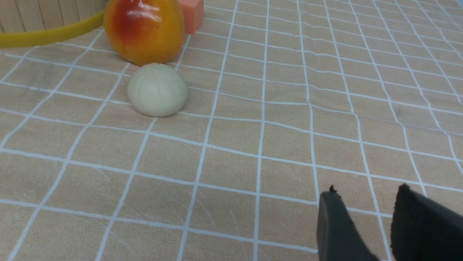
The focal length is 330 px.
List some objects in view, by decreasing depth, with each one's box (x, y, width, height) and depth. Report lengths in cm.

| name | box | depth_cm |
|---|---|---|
| red yellow apple | [104, 0, 80, 66] | 31.3 |
| white round object | [127, 63, 61, 54] | 27.8 |

